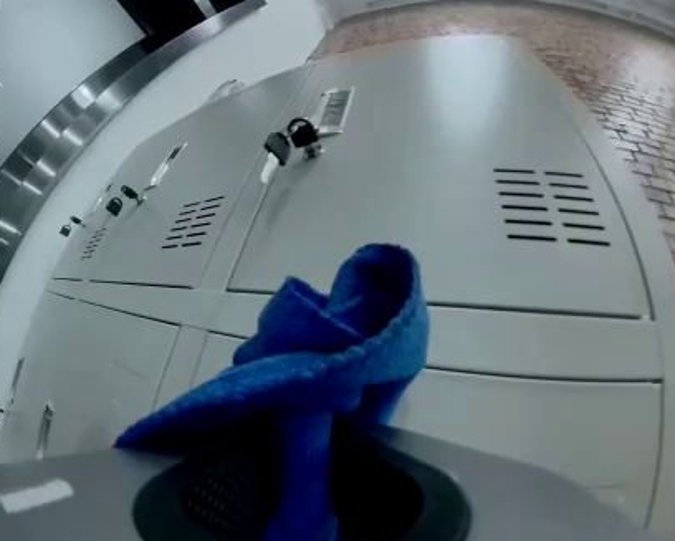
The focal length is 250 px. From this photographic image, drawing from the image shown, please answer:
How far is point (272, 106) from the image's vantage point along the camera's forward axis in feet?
1.07

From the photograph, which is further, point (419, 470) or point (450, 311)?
point (450, 311)

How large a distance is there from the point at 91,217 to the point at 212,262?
1.706 ft

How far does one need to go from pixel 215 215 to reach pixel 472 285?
0.713ft

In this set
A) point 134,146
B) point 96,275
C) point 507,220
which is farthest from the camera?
point 134,146

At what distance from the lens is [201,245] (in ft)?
0.67

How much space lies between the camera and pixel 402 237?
0.15m

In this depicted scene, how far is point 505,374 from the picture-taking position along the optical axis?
0.318 ft

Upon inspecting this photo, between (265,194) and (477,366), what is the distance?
0.661 feet

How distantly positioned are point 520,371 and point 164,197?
0.40 meters

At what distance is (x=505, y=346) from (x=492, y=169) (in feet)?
0.40

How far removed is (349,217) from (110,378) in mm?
248

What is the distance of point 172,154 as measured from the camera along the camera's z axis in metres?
0.37

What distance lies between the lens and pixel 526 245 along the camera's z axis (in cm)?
12.4

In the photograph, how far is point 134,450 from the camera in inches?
1.82

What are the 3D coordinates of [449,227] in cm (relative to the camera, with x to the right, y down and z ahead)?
(6.6, -2.6, 14.3)

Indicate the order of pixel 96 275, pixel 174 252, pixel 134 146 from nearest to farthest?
pixel 174 252
pixel 96 275
pixel 134 146

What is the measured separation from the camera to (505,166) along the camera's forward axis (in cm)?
15.5

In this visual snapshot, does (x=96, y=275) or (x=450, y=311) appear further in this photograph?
(x=96, y=275)

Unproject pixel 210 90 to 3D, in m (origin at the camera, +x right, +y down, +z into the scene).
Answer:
(-0.484, -0.737, 0.816)

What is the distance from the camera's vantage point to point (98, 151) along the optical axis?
1.625 ft

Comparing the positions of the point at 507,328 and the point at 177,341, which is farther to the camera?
the point at 177,341

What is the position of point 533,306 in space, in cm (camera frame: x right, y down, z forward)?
(9.7, 1.6, 10.7)
